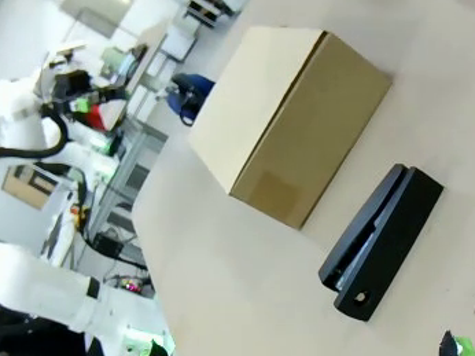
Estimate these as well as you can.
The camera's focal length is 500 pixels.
If this photo were flipped vertically, which side would the black stapler be on, right or left? -> Right
Which side of the frame, left or right, is free of the black stapler? -> Left
